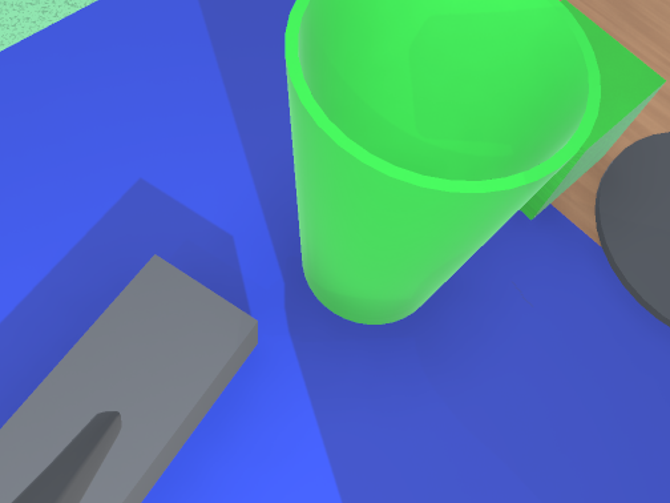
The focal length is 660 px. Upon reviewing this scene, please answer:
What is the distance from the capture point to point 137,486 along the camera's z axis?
0.635 ft

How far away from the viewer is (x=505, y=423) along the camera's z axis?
0.769 ft

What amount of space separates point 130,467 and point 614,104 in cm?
20.4

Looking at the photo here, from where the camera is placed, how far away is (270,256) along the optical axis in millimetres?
253

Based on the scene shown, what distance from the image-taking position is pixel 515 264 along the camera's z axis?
0.863ft

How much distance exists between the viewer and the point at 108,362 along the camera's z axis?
0.672 feet

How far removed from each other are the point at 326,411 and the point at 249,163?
0.10 metres

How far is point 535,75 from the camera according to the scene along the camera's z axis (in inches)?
7.03

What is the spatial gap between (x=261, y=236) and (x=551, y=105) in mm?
124

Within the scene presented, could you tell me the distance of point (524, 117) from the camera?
0.19 meters

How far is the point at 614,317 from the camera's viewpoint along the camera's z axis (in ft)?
0.84

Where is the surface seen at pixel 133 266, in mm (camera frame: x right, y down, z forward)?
(-74, 6, 245)

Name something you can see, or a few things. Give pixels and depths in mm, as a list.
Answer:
- cup [426,104]: 214 mm
- block [124,369]: 205 mm

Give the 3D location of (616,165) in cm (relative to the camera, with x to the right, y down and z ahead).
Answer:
(12.3, -3.8, 28.5)
